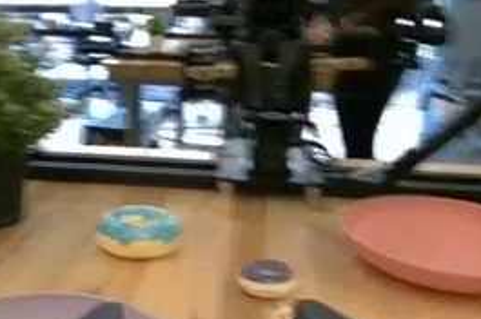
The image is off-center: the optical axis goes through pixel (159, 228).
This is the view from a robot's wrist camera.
<question>Report x, y, z in m for the small blue sprinkled donut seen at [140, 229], relative to the camera, with axes x right, y down, z forward.</question>
<answer>(-0.017, 0.000, 0.558)</answer>
